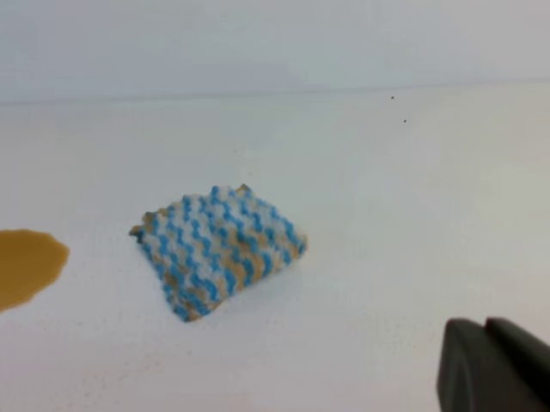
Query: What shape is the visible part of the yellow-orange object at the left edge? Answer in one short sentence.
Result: The visible part has a rounded, curved outline.
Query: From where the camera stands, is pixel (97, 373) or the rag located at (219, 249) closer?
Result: pixel (97, 373)
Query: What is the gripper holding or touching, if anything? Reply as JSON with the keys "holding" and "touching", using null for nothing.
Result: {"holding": null, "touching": null}
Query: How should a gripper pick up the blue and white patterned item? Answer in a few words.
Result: Pinch an edge and lift gently.
